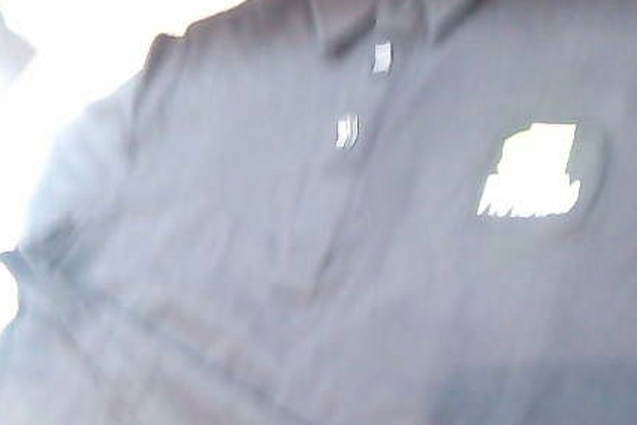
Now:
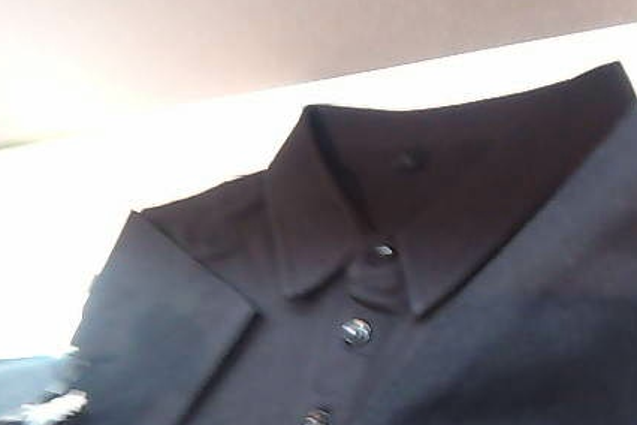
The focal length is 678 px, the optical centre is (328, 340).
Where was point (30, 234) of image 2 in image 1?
[90, 68]
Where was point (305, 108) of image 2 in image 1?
out of view
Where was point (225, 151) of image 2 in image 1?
out of view
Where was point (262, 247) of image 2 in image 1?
[302, 24]
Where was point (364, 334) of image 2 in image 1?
[387, 66]
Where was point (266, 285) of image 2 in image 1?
[305, 52]
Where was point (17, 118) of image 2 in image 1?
out of view
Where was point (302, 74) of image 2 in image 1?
out of view
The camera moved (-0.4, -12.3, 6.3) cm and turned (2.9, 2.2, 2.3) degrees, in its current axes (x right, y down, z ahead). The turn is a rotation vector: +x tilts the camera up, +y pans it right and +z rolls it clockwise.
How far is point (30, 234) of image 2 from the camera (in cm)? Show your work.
Match in image 1: (90, 68)
Lens distortion: small
Corrected for the turn = (90, 68) rotated by (-2.9, -2.2, -2.3) degrees = (55, 114)
Disparity in y = 114 - 234 = -120 px
Pixels from centre = 114 - 340 = -226 px
Depth = (focal length · move down - pixels from centre · move ahead) / disparity = (678 · (-12.3) - (-226) · 6.3) / (-120) = (-8339.4 - (-1423.8)) / (-120) = -6915.6 / (-120) = 57.6 cm
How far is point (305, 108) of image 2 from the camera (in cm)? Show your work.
Match in image 1: out of view, so can't triangulate
Estimated depth ≈ 38.5 cm
